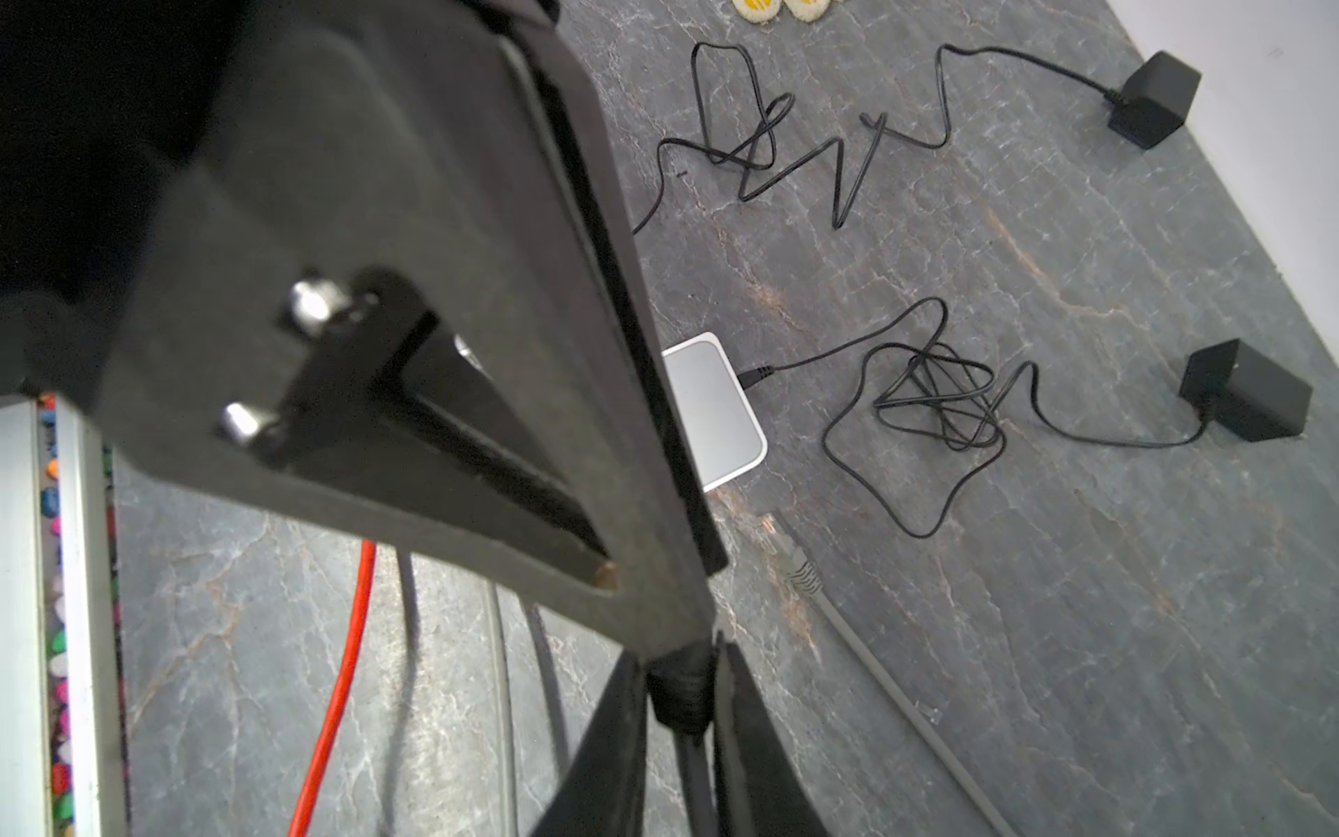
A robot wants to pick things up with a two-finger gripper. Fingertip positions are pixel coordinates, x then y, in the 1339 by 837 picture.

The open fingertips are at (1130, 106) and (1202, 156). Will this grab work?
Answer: No

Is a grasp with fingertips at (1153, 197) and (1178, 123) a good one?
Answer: No

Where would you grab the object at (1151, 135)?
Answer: [[1094, 69], [1188, 144]]

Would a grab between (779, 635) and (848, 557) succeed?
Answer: Yes

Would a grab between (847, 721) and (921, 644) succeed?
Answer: No

